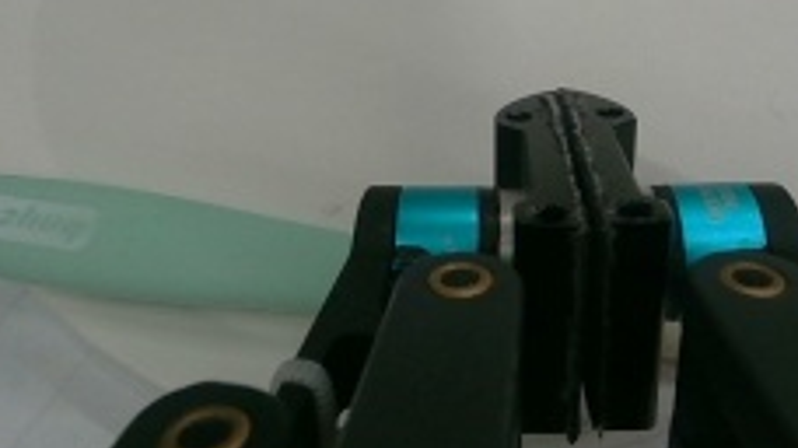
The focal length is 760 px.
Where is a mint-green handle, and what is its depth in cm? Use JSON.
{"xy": [54, 232], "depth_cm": 12.1}
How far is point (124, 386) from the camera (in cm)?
12.7
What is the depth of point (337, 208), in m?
0.128
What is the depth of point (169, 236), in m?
0.119
